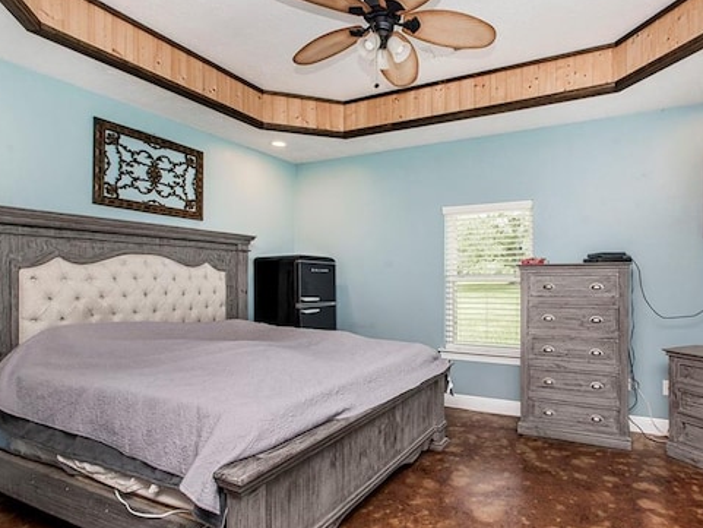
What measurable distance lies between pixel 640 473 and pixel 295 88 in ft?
12.4

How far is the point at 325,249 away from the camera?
195 inches

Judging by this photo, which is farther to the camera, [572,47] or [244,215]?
[244,215]

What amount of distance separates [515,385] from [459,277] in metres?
1.08

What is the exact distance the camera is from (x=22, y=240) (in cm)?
264

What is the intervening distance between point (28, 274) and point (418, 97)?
10.1ft

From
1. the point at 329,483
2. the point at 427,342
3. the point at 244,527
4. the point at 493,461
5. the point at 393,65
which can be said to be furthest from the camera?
the point at 427,342

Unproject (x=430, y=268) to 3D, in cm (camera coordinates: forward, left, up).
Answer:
(436, -78, -4)

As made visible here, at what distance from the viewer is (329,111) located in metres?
4.09

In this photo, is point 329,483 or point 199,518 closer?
point 199,518

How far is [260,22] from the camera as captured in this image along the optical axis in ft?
9.05

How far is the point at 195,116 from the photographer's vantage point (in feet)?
11.8

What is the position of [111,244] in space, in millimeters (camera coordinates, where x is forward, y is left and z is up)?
(3118, 1645, 132)

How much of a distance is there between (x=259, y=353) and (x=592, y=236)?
114 inches

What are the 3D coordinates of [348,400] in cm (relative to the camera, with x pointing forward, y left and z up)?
(213, 1, -65)

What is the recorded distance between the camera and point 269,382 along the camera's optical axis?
76.0 inches

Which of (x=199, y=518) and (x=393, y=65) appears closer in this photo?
(x=199, y=518)

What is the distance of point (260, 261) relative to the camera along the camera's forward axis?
4.42 m

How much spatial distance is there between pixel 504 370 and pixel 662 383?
118cm

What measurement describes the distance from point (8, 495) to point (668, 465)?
3796mm

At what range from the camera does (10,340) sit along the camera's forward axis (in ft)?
8.43

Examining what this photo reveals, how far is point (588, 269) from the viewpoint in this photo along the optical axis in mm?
3264

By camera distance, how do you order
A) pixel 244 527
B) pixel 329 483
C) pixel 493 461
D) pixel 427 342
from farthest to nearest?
pixel 427 342 → pixel 493 461 → pixel 329 483 → pixel 244 527
